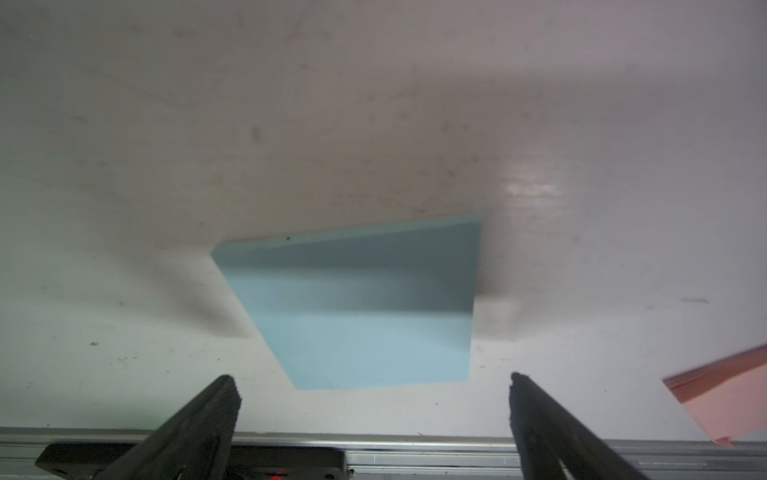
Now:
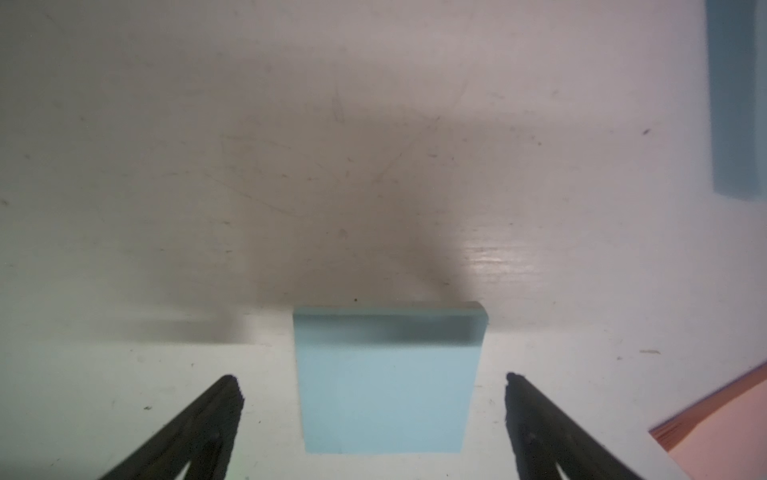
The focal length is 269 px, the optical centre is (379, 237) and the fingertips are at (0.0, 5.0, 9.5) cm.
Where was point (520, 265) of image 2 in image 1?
[535, 183]
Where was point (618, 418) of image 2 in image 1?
[630, 368]
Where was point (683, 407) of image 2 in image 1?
[710, 361]
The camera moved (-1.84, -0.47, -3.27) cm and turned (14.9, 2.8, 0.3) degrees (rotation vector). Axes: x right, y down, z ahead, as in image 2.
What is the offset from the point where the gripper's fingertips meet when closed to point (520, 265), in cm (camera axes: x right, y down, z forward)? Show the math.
In image 1: (535, 183)
Lens distortion: small, but non-square pixels can throw off triangulation
Depth ≈ 10.3 cm
Right of the camera = (x - centre x) × depth / focal length = (520 - 379) × 10.3 / 269 = 5.4 cm
Down from the camera = (y - centre y) × depth / focal length = (265 - 237) × 10.3 / 269 = 1.1 cm
From the fingertips = (right, down, depth) - fingertips = (5.4, 1.1, 10.3) - (0.0, 5.0, 9.5) = (5.4, -3.9, 0.8) cm
Between the fingers? no
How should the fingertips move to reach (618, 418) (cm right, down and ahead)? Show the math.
In image 1: (630, 368)
Lens distortion: small, but non-square pixels can throw off triangulation
Depth ≈ 13.7 cm
Right of the camera ≈ 12.2 cm
Down from the camera ≈ 8.7 cm
From the fingertips = (right, down, depth) - fingertips = (12.2, 8.7, 13.7) - (0.0, 5.0, 9.5) = (12.2, 3.7, 4.2) cm
Between the fingers? no
